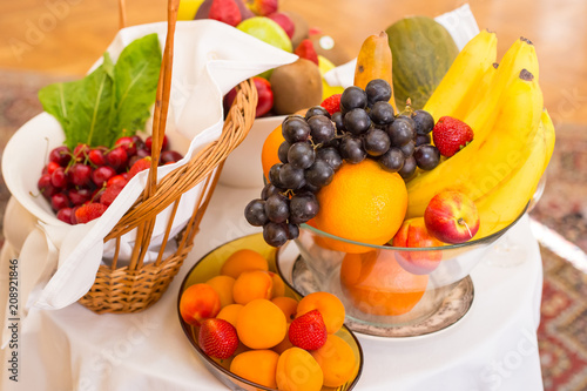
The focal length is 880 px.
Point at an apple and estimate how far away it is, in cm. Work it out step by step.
Position in the image: (417, 240)
Opposite edges: (406, 220), (426, 274)
Size in pixels = sqrt((426 - 406)^2 + (274 - 220)^2) = 58 px
True size ≈ 4.7 cm
Distance = focal length * true size / size in pixels = 880 * 4.7 / 58 = 71.3 cm
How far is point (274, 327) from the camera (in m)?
0.71
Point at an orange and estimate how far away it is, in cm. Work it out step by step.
Position in the image: (362, 206)
Opposite edges: (324, 241), (398, 175)
Size in pixels = sqrt((398 - 324)^2 + (241 - 175)^2) = 99 px
True size ≈ 7.9 cm
Distance = focal length * true size / size in pixels = 880 * 7.9 / 99 = 70.2 cm
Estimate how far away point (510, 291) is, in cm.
84.0
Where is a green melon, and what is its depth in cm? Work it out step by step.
Position in the image: (419, 58)
Opposite edges: (412, 107), (425, 17)
Size in pixels = sqrt((425 - 412)^2 + (107 - 17)^2) = 91 px
True size ≈ 10.6 cm
Distance = focal length * true size / size in pixels = 880 * 10.6 / 91 = 102.5 cm
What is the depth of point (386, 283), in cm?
74.8
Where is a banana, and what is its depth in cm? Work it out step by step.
Position in the image: (486, 150)
Opposite edges: (406, 217), (541, 96)
Size in pixels = sqrt((541 - 406)^2 + (217 - 96)^2) = 181 px
True size ≈ 14.9 cm
Distance = focal length * true size / size in pixels = 880 * 14.9 / 181 = 72.4 cm
